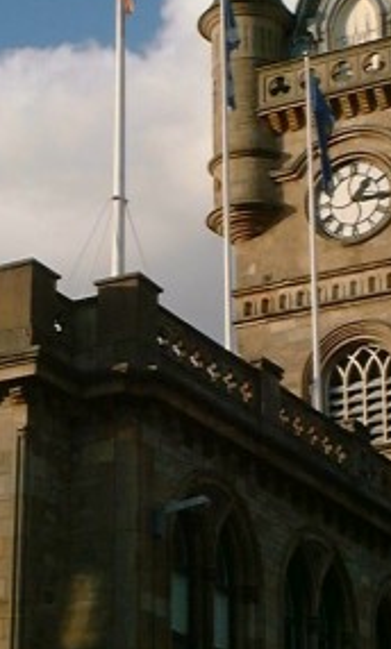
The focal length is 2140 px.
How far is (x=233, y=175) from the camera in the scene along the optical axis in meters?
52.1

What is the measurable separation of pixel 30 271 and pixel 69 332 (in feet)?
4.64

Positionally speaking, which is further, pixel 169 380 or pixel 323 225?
pixel 323 225

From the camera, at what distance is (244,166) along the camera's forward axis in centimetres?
5207

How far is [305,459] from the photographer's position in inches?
1555

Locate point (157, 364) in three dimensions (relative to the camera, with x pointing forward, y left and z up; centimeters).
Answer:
(3456, 60, -63)

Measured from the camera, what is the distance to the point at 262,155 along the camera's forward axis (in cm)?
5228

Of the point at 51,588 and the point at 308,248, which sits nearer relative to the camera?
the point at 51,588

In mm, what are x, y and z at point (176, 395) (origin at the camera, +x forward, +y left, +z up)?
(34936, 312, -1156)

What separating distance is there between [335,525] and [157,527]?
7936 millimetres

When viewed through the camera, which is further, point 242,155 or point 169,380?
point 242,155

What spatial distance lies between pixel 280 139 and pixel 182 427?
1830 cm

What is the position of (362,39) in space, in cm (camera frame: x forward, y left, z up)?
(5388, -424, 723)

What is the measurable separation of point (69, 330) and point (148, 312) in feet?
4.37

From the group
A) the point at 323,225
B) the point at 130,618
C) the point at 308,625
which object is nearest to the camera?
the point at 130,618

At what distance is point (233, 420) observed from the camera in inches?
1454

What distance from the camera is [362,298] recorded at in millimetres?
50129

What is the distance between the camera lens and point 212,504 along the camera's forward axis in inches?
1435

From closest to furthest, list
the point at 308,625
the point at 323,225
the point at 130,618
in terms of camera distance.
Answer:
1. the point at 130,618
2. the point at 308,625
3. the point at 323,225

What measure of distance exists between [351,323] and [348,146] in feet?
15.2

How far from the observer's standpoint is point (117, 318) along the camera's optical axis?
34.7 meters

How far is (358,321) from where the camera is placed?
4996cm

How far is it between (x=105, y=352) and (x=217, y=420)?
2.95 meters
